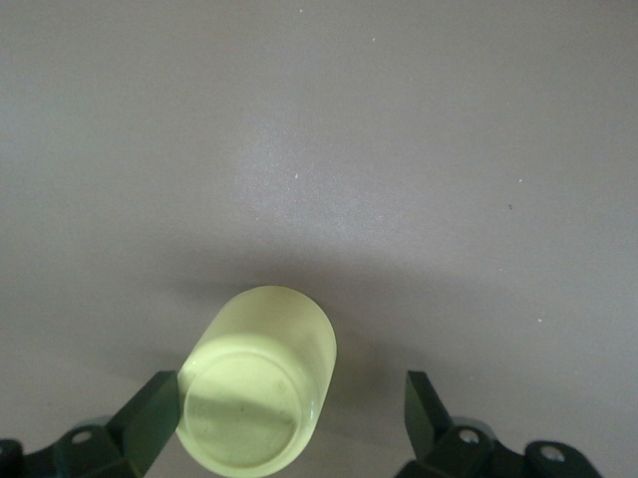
You point straight at the yellow cup after moving 1.4 cm left and 1.2 cm up.
